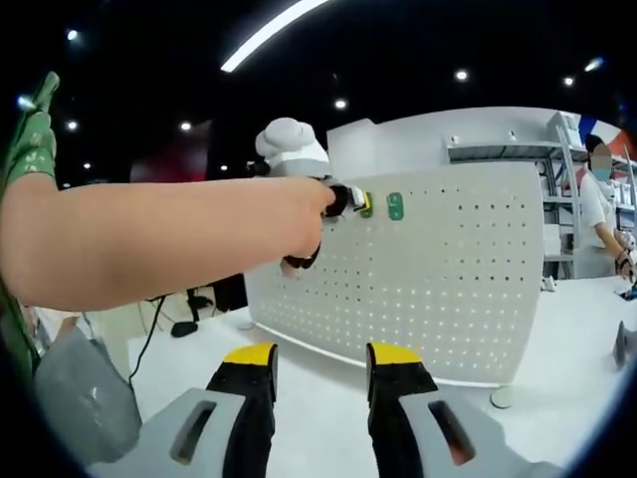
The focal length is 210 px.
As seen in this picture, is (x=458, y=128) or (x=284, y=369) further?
(x=458, y=128)

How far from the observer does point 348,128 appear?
273.7 cm

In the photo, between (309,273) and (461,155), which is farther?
(461,155)

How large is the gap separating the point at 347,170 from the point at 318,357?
2752 mm

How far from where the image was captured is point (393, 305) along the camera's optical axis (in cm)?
33.8

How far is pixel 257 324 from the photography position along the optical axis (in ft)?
2.04

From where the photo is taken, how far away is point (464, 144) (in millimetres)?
1558

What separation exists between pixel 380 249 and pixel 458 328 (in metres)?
0.19

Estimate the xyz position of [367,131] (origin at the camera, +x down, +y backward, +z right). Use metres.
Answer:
(-1.604, -2.592, 0.645)

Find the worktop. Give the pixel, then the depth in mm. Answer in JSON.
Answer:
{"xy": [318, 363], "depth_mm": 409}

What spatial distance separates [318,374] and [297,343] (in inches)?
5.77

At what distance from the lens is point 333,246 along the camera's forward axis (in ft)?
1.32

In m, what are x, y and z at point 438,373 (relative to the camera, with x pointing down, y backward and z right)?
(0.231, -0.287, 0.211)

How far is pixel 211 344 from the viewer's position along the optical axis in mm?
481

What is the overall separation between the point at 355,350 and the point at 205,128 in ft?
3.00

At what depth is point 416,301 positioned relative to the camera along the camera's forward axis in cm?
31.1

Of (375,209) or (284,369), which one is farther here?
(284,369)

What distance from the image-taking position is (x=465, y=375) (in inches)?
9.99
